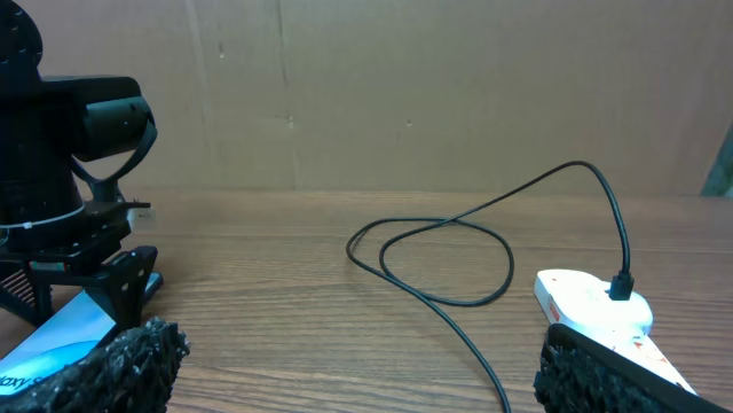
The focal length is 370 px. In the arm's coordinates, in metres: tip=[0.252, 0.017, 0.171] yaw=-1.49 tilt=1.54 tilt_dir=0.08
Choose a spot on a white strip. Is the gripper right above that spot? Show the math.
White strip: at (26, 225)
Spot straight below the gripper: below the image
Gap right in the image: about -0.261 m
Gap up in the image: about 0.176 m
Image right, in the arm's axes = (cos(yaw), sin(yaw)) = (cos(-1.49), sin(-1.49)) = (0.081, -0.997)
Image up, in the arm's axes = (-sin(yaw), cos(yaw)) = (0.997, 0.081)
Move = gap right * image right + gap up * image up = -0.261 * (0.081, -0.997) + 0.176 * (0.997, 0.081) = (0.154, 0.274) m
New position = tip + move = (0.252, 0.017) + (0.154, 0.274) = (0.406, 0.291) m
Length of the move = sqrt(0.154^2 + 0.274^2) = 0.314 m
Lined up (within 0.02 m)? 0.314 >= 0.02, so no
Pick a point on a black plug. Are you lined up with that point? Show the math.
Black plug: at (622, 285)
Spot straight below the gripper: below the image
Gap right in the image: about 0.203 m
Gap up in the image: about 0.165 m
Image right, in the arm's axes = (cos(yaw), sin(yaw)) = (cos(-1.49), sin(-1.49)) = (0.081, -0.997)
Image up, in the arm's axes = (-sin(yaw), cos(yaw)) = (0.997, 0.081)
Move = gap right * image right + gap up * image up = 0.203 * (0.081, -0.997) + 0.165 * (0.997, 0.081) = (0.181, -0.189) m
New position = tip + move = (0.252, 0.017) + (0.181, -0.189) = (0.433, -0.172) m
Length of the move = sqrt(0.181^2 + (-0.189)^2) = 0.262 m
Lined up (within 0.02 m)? 0.262 >= 0.02, so no
